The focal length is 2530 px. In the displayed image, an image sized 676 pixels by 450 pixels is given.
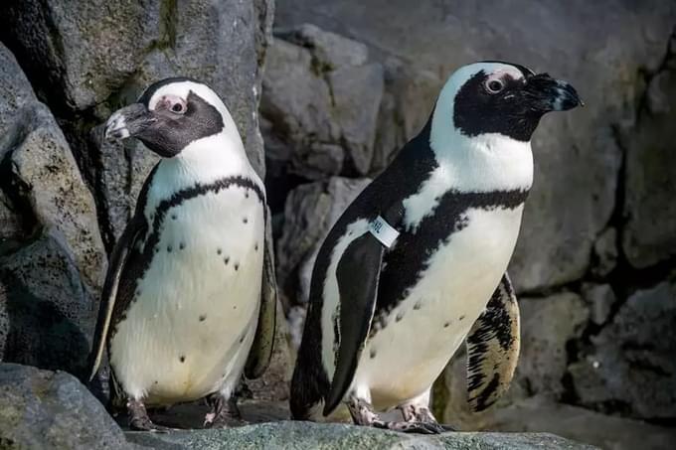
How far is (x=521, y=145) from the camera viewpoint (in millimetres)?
5672

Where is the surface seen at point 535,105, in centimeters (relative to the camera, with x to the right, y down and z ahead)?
(44, -27, 567)

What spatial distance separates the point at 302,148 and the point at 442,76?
0.58 metres

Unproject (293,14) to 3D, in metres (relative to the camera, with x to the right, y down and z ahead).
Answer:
(-0.17, -0.79, 9.52)

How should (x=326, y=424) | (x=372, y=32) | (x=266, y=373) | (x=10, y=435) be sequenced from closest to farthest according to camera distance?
1. (x=10, y=435)
2. (x=326, y=424)
3. (x=266, y=373)
4. (x=372, y=32)

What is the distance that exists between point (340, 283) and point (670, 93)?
4.08 m

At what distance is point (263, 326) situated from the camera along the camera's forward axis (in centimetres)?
669

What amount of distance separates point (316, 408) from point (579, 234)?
3.47m

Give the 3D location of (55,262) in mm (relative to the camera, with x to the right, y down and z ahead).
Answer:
(-754, 101, 6758)

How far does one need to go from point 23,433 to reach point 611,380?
542cm

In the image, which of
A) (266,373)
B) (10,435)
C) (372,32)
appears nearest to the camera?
(10,435)

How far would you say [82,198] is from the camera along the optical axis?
23.5 feet

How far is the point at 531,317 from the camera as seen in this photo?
9492 mm

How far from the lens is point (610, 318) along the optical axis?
9.58 metres

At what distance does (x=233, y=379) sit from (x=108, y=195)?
1.03 meters

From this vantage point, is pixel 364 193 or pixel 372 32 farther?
pixel 372 32

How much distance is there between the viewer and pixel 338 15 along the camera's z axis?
9492 mm

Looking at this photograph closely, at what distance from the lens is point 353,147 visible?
29.4 feet

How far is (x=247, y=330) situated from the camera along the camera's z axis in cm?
633

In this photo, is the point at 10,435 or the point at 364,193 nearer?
the point at 10,435

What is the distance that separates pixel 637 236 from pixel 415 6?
1.21 m

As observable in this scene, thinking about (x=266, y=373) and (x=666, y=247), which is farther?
(x=666, y=247)

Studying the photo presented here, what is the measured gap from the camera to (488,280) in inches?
226
